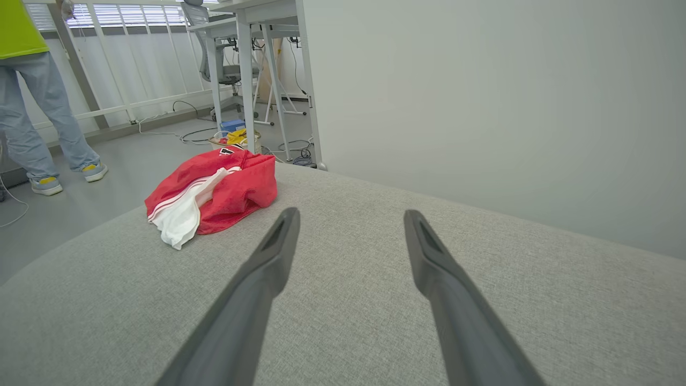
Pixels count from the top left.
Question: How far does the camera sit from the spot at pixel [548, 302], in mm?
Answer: Depth: 228 mm.

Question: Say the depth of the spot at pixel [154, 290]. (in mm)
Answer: The depth is 283 mm.

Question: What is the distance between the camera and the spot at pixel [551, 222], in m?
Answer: Maybe 0.517 m.

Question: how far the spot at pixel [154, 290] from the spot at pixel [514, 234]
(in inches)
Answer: They're about 16.8 in apart.

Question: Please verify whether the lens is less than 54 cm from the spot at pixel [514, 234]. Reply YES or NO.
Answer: YES

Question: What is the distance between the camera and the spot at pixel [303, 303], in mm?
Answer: The spot at pixel [303, 303] sits about 248 mm away.

